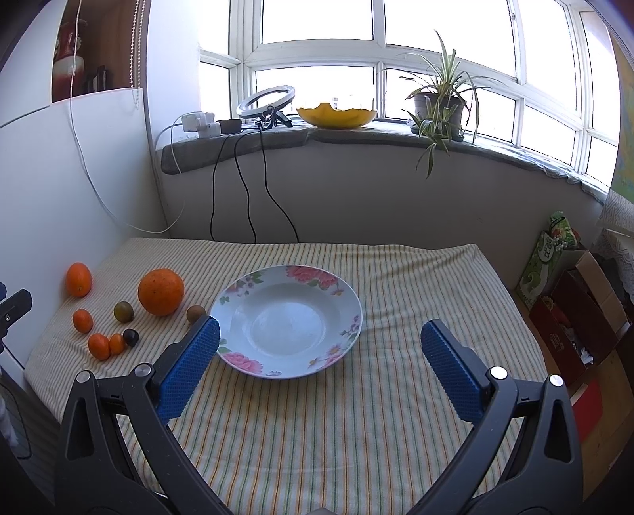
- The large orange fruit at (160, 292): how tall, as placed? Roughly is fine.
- 2 inches
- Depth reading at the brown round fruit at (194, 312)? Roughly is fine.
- 11 inches
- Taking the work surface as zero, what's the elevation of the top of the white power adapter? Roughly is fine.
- 10 inches
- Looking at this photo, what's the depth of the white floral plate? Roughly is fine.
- 11 inches
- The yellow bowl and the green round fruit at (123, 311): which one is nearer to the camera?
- the green round fruit
